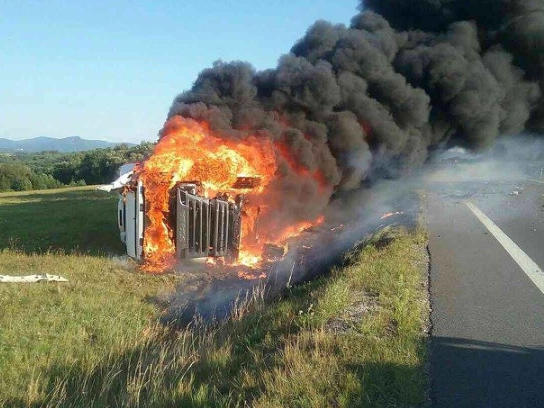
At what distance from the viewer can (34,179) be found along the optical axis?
55.5 metres

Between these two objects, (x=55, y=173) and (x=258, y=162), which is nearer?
(x=258, y=162)

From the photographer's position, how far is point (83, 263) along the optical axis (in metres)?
11.5

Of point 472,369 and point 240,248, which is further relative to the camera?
point 240,248

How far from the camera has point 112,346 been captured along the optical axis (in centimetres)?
740

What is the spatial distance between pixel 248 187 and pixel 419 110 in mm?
5136

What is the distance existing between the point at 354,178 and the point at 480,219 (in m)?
4.96

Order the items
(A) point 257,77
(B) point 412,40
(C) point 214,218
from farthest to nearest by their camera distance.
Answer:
(B) point 412,40
(A) point 257,77
(C) point 214,218

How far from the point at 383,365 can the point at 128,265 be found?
325 inches

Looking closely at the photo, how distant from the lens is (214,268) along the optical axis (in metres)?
11.0

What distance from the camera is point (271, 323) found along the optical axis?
6551 millimetres

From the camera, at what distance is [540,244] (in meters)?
10.9

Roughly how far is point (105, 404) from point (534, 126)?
14.6 m

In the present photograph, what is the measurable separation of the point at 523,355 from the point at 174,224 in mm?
6909

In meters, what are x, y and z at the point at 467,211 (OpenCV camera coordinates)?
(6.73, 0.25, 16.98)

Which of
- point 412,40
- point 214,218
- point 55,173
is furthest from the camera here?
point 55,173

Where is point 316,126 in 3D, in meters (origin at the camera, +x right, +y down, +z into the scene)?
(1.05, -1.81, 11.63)

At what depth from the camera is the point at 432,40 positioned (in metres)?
14.0

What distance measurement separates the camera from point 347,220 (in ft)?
51.4

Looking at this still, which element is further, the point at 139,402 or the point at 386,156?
the point at 386,156

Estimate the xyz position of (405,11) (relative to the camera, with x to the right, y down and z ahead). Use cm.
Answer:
(418, -603, 1553)

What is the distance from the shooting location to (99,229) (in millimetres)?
16596

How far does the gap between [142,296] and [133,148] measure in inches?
1685
